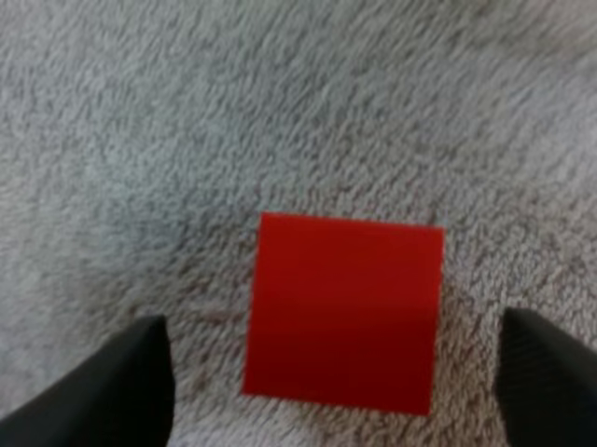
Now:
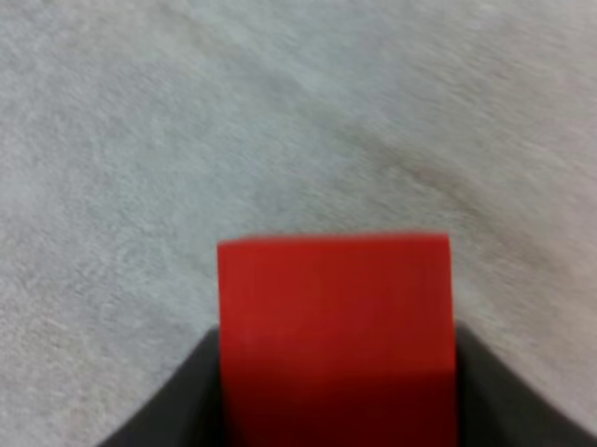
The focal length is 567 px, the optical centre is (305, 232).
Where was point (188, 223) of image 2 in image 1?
hidden
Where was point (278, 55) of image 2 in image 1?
out of view
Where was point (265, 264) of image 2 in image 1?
moved
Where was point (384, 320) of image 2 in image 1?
moved
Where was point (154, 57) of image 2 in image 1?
out of view
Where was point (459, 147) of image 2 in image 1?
out of view
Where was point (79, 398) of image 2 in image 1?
out of view
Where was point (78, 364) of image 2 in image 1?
out of view
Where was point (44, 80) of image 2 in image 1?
out of view
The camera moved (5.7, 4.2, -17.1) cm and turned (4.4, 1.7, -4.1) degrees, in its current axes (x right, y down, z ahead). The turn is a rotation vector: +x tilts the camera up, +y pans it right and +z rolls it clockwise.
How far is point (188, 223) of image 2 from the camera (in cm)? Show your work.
Same point in image 1: hidden, so can't triangulate
Depth ≈ 32.7 cm
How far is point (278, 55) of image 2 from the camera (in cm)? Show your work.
Same point in image 1: out of view, so can't triangulate
Depth ≈ 33.8 cm
